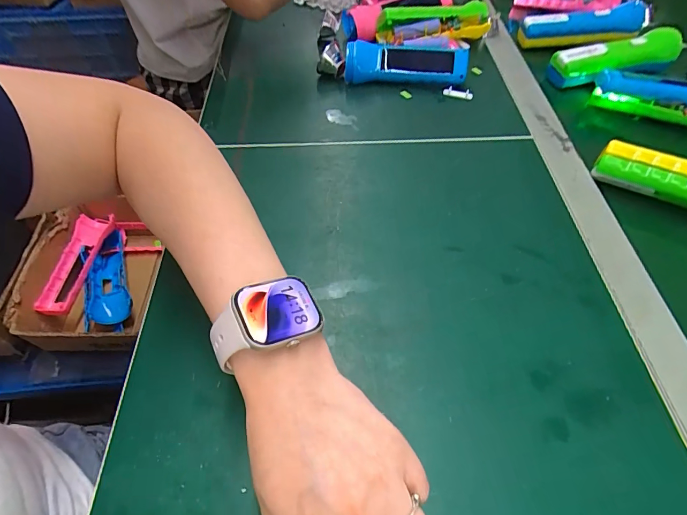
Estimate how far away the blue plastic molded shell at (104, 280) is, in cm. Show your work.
Edges: (116, 228), (114, 331)
Real size ≈ 14.5 cm
Apparent size = sqrt((116 - 114)^2 + (331 - 228)^2) = 103 px
Focal length ≈ 390 px
Depth = focal length * real size / apparent size = 390 * 14.5 / 103 = 54.9 cm
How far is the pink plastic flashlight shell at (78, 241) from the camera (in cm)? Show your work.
Edges: (98, 219), (45, 315)
Real size ≈ 15.0 cm
Apparent size = sqrt((98 - 45)^2 + (315 - 219)^2) = 110 px
Depth = focal length * real size / apparent size = 390 * 15.0 / 110 = 53.2 cm
